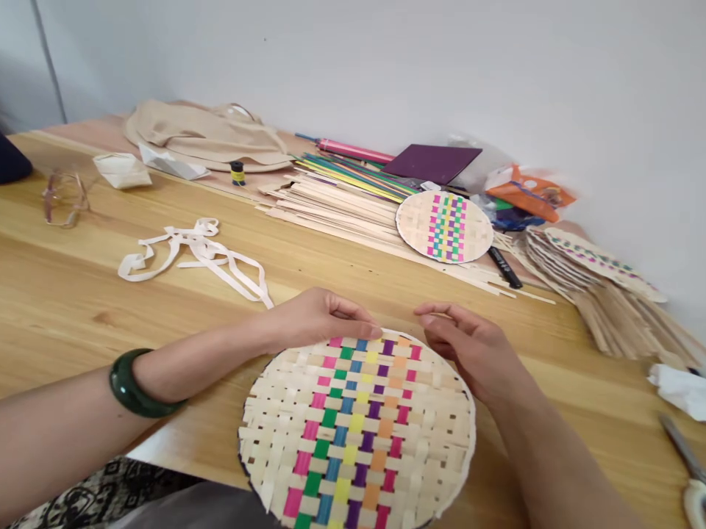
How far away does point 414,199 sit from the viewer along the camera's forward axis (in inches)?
17.20

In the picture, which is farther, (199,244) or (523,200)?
(523,200)

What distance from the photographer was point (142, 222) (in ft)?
0.96

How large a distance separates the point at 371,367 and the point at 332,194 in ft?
1.16

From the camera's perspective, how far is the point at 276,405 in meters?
0.19

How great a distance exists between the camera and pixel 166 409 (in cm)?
15.4

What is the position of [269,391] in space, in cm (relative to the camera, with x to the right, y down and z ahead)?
(-7.4, 14.7, 19.6)

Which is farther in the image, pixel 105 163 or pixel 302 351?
pixel 105 163

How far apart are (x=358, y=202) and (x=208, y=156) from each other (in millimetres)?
322

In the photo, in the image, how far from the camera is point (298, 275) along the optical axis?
1.034ft

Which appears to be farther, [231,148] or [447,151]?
[447,151]

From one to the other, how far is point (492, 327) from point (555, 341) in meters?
0.24

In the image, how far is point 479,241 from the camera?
44.4 centimetres

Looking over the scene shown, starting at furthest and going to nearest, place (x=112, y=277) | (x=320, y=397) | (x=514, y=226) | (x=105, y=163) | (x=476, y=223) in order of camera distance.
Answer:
(x=514, y=226), (x=476, y=223), (x=105, y=163), (x=112, y=277), (x=320, y=397)

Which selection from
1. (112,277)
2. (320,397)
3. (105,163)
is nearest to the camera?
(320,397)

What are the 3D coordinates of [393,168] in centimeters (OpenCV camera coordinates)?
(9.2, -30.4, 56.5)

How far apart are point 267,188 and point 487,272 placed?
1.445ft

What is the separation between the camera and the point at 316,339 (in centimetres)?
18.6

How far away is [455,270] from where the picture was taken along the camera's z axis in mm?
412

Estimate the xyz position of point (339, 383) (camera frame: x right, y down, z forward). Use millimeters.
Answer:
(-13, 141, 206)

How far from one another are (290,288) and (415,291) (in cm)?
18.5

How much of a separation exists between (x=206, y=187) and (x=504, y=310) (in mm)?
561

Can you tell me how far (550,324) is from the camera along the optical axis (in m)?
0.40
